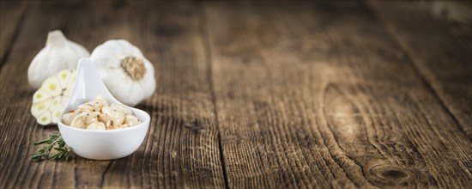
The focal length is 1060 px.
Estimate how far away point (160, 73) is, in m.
1.08
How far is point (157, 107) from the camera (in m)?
0.97
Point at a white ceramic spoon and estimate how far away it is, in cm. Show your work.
Position in the image: (99, 137)
Edge pixels: (79, 60), (119, 157)
Size in pixels = sqrt((119 - 79)^2 + (157 - 60)^2) = 105 px
Real size: about 8.1 cm
Distance from the camera = focal length * real size / size in pixels = 1060 * 8.1 / 105 = 81.8 cm
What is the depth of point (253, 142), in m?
0.90
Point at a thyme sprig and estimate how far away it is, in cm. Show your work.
Position in the image: (51, 146)
Edge pixels: (31, 155), (68, 147)
Size in pixels = sqrt((68 - 31)^2 + (155 - 147)^2) = 38 px
Real size: about 3.0 cm
Distance from the camera = focal length * real size / size in pixels = 1060 * 3.0 / 38 = 83.7 cm
